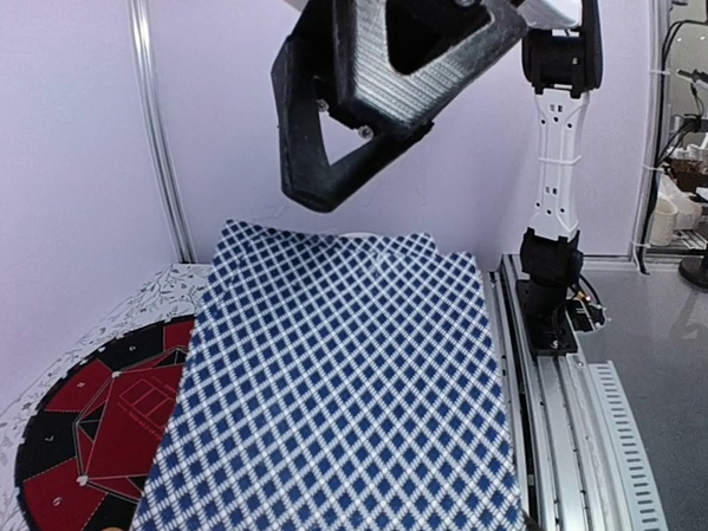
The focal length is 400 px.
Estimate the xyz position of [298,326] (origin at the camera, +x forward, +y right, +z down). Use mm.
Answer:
(86, -12, 13)

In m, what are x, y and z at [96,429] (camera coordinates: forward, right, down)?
(0.428, -0.341, 0.217)

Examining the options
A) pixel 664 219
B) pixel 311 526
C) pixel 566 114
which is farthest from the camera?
pixel 664 219

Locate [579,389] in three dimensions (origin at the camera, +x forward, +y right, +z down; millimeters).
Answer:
(431, 280, 154)

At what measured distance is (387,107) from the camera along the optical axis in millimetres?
80

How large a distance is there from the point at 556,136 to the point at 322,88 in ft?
1.265

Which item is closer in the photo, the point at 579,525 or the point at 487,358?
the point at 487,358

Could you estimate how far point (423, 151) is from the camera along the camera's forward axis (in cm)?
73.3

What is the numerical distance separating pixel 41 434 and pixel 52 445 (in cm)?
3.6

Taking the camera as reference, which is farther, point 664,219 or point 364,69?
point 664,219

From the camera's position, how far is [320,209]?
4.25 inches

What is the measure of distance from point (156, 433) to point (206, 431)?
1.512ft

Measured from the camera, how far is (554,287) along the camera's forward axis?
0.528 meters

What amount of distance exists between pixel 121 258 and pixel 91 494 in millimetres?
526

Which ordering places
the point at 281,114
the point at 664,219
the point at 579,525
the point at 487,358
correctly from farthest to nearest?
the point at 664,219
the point at 579,525
the point at 281,114
the point at 487,358

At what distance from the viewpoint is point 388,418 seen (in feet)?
0.228

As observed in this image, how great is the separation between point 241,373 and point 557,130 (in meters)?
0.462

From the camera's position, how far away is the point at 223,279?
0.096 m

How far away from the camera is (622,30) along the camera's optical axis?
0.521 m

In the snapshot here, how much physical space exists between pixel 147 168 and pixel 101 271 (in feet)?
0.857

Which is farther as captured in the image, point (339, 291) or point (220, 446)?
point (339, 291)

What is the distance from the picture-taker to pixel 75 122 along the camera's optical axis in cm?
59.2

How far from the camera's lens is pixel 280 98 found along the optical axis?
0.126 m
